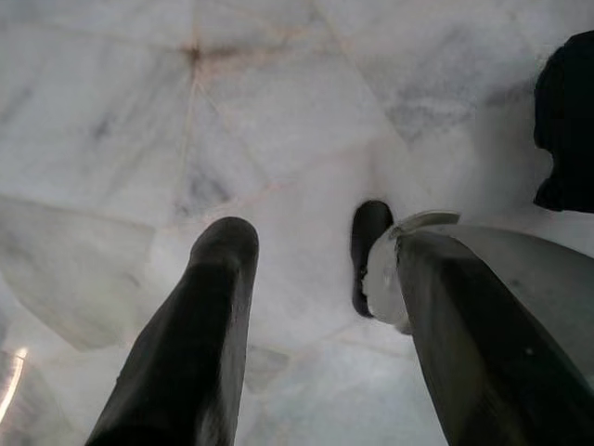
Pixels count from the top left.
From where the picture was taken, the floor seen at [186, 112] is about 65.2 cm away.
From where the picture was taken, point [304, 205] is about 64.0 cm away.
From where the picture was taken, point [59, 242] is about 68.4 cm away.
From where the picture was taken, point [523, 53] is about 60.7 cm away.
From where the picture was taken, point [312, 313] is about 64.7 cm away.
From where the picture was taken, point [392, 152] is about 62.6 cm away.
